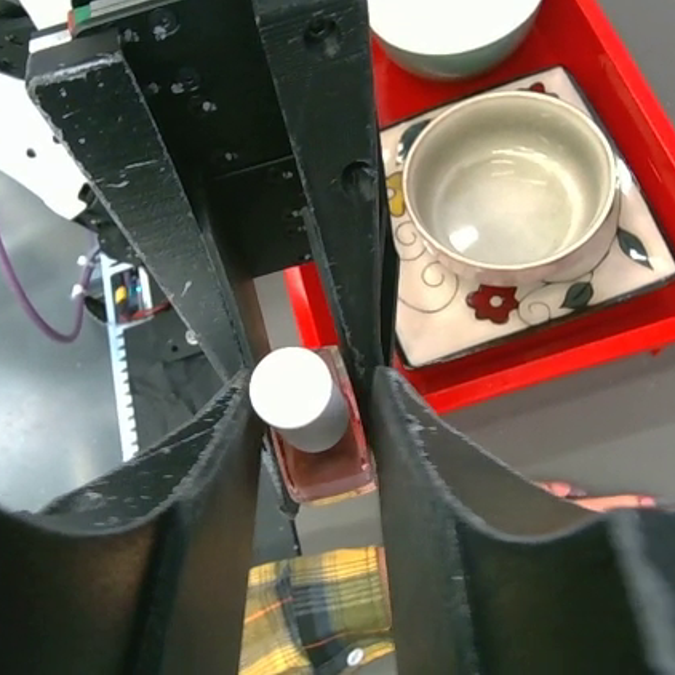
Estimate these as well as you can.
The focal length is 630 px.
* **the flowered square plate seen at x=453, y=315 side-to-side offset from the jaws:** right 9.3 centimetres
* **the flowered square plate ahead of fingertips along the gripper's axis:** 20.9 centimetres
